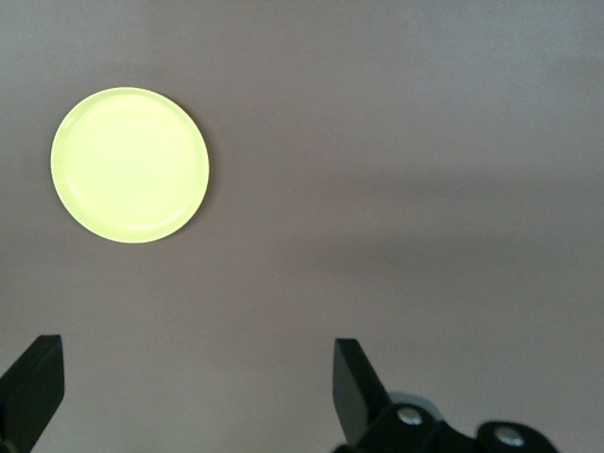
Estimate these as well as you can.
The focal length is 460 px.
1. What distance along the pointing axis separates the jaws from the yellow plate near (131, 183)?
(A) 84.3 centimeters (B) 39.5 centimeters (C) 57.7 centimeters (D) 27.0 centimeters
(B) 39.5 centimeters
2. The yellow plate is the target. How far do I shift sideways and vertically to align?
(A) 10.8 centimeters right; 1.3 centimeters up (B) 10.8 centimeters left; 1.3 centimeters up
(B) 10.8 centimeters left; 1.3 centimeters up
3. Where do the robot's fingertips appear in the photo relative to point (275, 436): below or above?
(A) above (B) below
(A) above
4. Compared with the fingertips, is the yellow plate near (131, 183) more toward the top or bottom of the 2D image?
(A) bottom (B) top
(B) top
